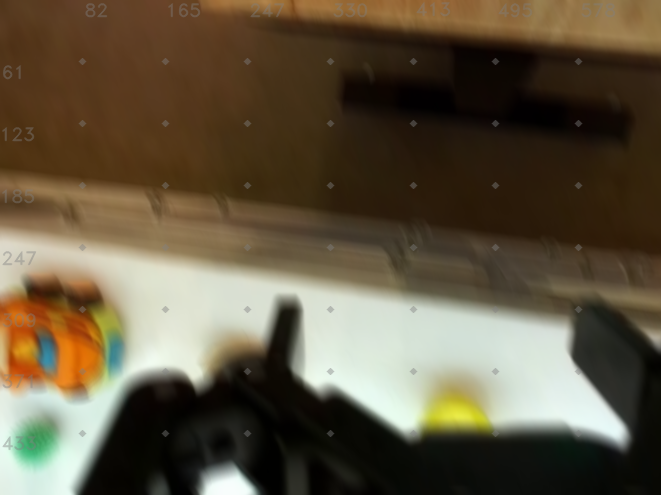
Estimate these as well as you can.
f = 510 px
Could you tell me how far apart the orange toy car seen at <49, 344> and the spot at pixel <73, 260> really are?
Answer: 81 mm
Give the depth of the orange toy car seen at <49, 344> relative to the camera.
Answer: 429 mm
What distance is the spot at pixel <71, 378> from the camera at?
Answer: 417 mm
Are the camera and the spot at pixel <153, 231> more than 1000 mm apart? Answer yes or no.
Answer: no
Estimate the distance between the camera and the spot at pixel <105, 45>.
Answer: 1316 mm
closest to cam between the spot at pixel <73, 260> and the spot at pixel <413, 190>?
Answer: the spot at pixel <73, 260>
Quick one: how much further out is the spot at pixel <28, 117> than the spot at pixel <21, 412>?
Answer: 891 mm
